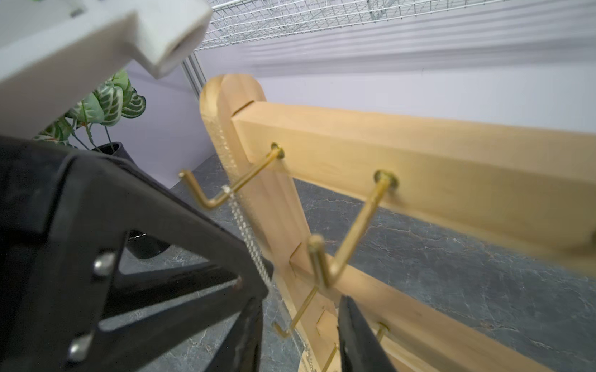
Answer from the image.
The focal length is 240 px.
Operator: how far past the spot at pixel <582, 144> is the spot at pixel <242, 218>, depth-wise
Use millimeters. No need to be exact.
Robot: Around 68 mm, I think.
Operator: Work out how far the spot at pixel <253, 354> is from the camera's viewpoint. Use millimeters. No need to be exact.
Robot: Somewhere near 81 mm.
Operator: The spot at pixel <566, 239> — depth, in millimeters? No need to be exact.
Robot: 46 mm, roughly.
